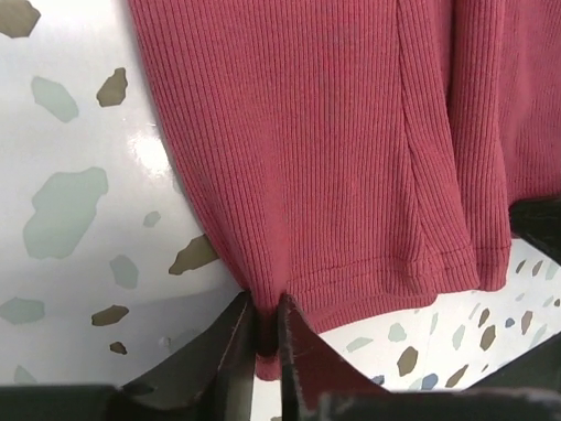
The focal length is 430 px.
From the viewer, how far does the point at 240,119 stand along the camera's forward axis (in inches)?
4.79

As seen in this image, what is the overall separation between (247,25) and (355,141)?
0.167ft

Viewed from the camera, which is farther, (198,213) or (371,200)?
(371,200)

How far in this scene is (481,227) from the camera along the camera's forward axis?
167 millimetres

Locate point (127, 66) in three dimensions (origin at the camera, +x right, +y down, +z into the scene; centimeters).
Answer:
(-3.8, -3.5, 10.8)

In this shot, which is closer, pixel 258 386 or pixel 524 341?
pixel 258 386

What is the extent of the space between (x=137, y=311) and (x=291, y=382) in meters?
0.073

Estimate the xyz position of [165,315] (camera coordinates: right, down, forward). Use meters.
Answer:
(-0.037, 0.034, 0.136)

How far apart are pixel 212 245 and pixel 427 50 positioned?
0.312ft

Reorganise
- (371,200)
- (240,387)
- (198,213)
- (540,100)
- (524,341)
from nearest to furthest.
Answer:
1. (240,387)
2. (198,213)
3. (371,200)
4. (540,100)
5. (524,341)

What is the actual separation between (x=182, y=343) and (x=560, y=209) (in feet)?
0.551

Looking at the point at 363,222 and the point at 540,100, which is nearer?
the point at 363,222

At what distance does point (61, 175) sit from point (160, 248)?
34mm

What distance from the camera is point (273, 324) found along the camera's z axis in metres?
0.143

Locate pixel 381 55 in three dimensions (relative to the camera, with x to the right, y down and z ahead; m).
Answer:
(0.033, -0.050, 0.139)

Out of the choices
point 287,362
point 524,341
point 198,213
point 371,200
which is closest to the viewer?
point 287,362

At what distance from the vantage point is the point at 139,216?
12.2 cm

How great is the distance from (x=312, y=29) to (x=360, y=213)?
0.210ft

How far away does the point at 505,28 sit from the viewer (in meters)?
0.163

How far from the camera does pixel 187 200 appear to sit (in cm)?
12.8

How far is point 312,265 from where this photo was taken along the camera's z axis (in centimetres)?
15.4

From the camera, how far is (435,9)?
14.6cm

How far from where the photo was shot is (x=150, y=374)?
0.079 meters
